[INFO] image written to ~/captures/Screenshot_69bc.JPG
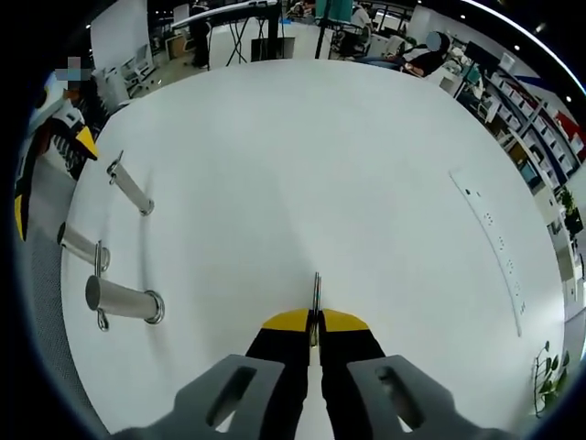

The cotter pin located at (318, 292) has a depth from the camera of 12.9 cm.
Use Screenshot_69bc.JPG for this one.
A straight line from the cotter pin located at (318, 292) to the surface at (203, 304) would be 8.2 cm long.
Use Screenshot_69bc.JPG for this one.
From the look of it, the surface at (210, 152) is 17.9 cm from the camera.
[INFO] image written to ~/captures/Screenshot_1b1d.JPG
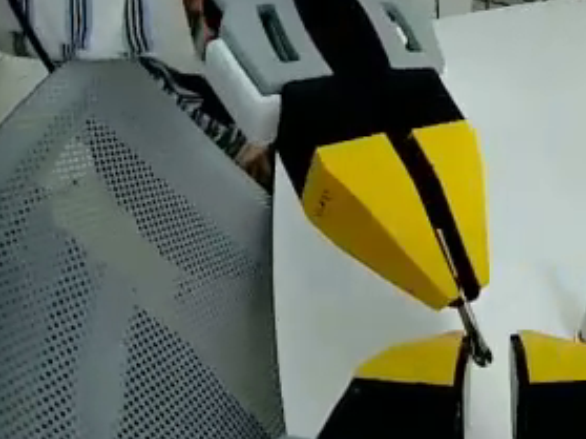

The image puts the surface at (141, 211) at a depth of 24.9 cm.
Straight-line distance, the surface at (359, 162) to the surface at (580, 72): 33.0 cm.
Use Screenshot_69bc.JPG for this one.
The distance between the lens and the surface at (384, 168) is 19.6 cm.
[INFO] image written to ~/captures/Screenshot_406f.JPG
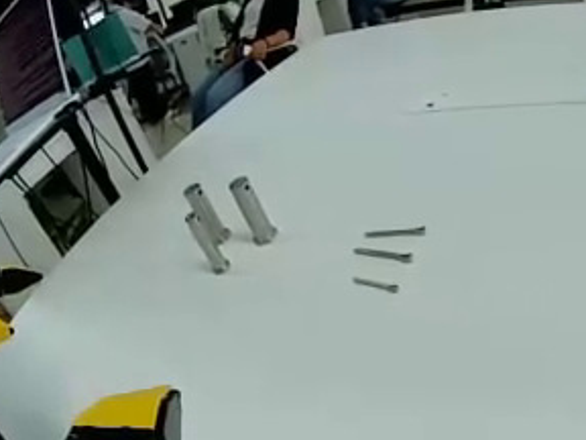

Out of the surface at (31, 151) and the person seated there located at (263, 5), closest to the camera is the surface at (31, 151).
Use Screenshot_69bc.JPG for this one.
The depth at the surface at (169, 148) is 17.8 cm.
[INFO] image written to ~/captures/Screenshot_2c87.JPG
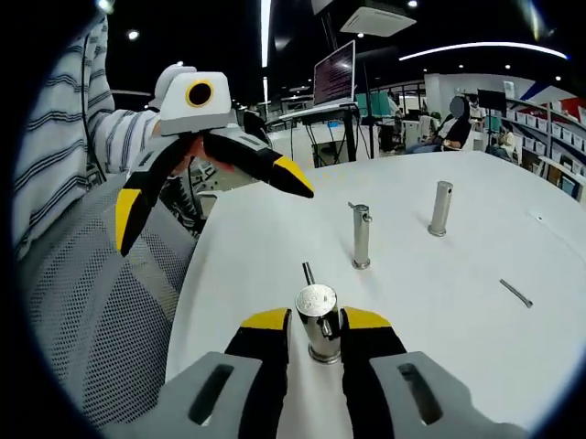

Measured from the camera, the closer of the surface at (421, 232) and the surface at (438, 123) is the surface at (421, 232).
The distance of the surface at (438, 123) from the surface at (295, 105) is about 382.2 cm.
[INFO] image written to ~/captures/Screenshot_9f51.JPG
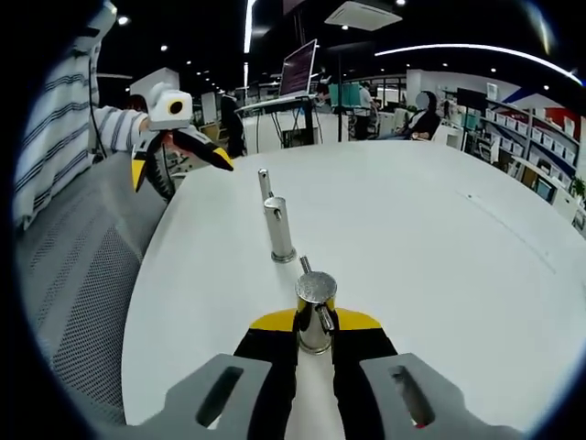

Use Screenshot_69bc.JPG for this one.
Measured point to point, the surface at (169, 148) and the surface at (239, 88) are 16.7 cm apart.
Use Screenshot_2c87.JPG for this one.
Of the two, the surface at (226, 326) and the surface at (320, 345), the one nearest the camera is the surface at (320, 345).
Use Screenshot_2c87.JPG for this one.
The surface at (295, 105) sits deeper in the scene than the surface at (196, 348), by 463.6 cm.
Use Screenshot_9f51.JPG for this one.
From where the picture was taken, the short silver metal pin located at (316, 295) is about 8.5 cm away.
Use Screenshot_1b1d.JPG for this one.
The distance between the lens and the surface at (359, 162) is 10.4 cm.
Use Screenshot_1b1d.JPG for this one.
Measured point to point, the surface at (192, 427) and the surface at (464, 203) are 18.0 cm apart.
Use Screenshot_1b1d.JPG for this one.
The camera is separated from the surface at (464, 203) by 10.9 cm.
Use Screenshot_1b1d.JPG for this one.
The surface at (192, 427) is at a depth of 20.8 cm.
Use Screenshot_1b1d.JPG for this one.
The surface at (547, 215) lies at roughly 23.2 cm from the camera.
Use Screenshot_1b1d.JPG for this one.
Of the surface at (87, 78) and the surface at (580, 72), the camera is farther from the surface at (580, 72).
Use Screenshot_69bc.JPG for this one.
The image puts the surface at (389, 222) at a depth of 16.5 cm.
